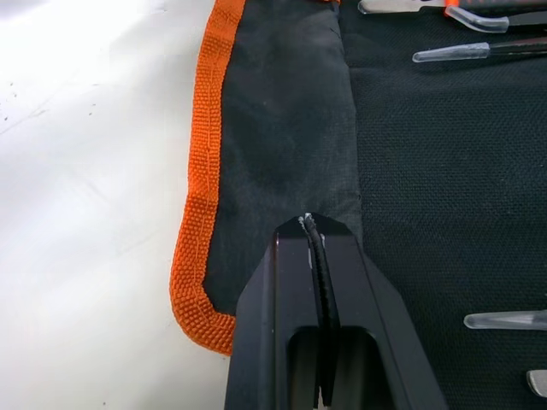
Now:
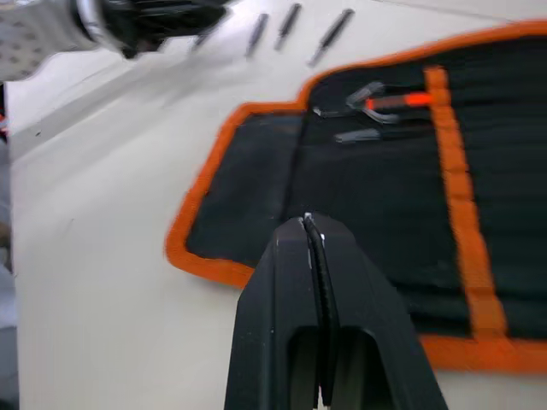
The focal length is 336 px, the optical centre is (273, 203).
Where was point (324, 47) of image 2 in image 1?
out of view
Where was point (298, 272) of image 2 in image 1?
on the gripper
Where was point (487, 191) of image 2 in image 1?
out of view
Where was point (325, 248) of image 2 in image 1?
on the gripper
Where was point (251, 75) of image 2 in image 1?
out of view
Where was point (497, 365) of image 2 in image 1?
out of view
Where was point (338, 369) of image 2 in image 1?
on the gripper
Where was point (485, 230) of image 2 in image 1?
out of view
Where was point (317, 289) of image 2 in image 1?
on the gripper
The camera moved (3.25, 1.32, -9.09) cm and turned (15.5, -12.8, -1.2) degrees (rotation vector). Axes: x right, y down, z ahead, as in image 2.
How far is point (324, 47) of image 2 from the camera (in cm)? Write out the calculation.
Match in image 1: out of view, so can't triangulate
Estimated depth: about 31.7 cm
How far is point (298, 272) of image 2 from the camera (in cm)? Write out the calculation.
Match in image 1: it moves with the camera, so can't triangulate
Estimated depth: about 6.7 cm
